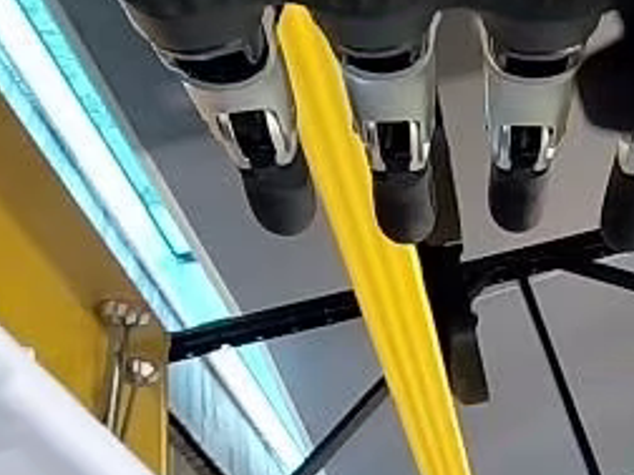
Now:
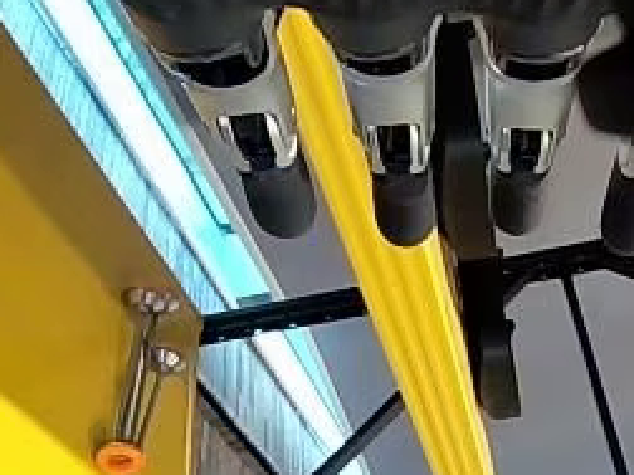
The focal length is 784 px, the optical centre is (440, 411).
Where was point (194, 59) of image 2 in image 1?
on the gripper
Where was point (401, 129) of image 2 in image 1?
on the gripper
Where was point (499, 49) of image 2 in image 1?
on the gripper
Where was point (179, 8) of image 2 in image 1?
on the gripper
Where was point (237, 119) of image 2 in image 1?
on the gripper
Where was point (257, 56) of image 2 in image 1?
on the gripper
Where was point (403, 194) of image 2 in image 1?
on the gripper
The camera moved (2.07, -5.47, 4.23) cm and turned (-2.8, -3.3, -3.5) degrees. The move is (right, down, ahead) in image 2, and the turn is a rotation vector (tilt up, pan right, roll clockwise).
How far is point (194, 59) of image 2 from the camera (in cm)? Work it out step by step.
Match in image 1: it moves with the camera, so can't triangulate
Depth ≈ 11.8 cm
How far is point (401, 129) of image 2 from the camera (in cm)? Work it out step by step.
Match in image 1: it moves with the camera, so can't triangulate
Depth ≈ 15.9 cm
